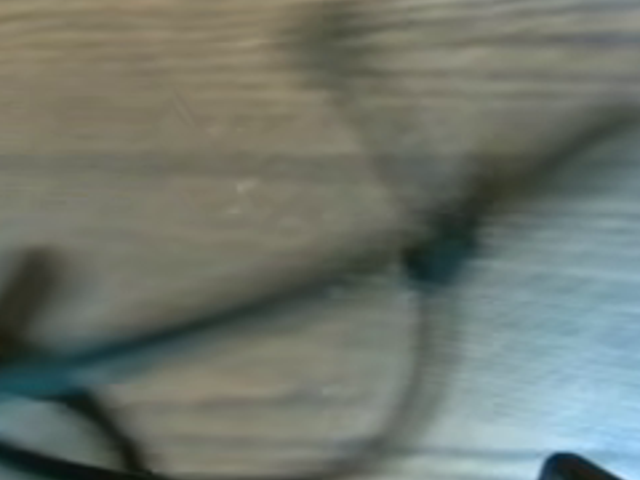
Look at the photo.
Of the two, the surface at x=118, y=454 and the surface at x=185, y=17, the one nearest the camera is the surface at x=185, y=17.
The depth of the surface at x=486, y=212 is 27.6 cm.
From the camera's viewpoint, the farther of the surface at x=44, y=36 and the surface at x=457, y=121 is the surface at x=44, y=36.
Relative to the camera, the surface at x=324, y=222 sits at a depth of 30.3 cm.
